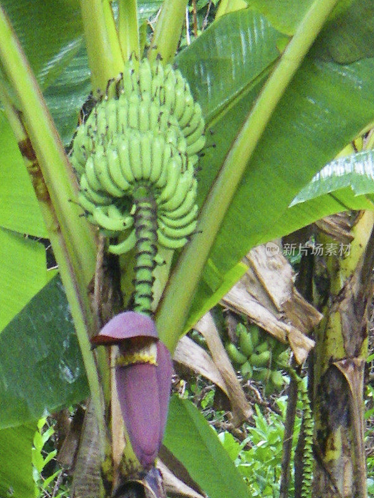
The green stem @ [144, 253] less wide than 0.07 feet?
No
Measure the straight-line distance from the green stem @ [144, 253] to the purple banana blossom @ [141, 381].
0.9 feet
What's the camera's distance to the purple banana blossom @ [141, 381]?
5.5 feet
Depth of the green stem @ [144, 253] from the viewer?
5.7 feet
